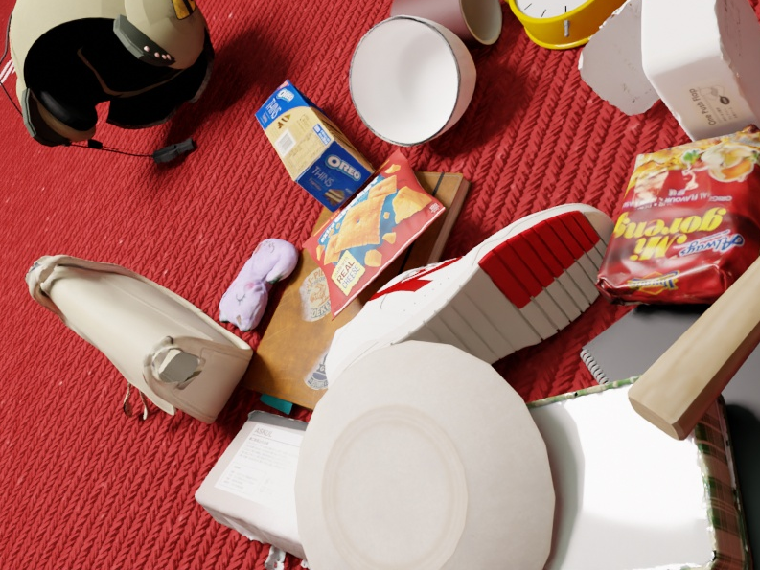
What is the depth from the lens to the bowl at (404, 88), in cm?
80.4
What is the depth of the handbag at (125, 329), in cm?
82.0
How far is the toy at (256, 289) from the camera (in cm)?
85.6
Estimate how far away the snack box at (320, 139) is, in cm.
88.0
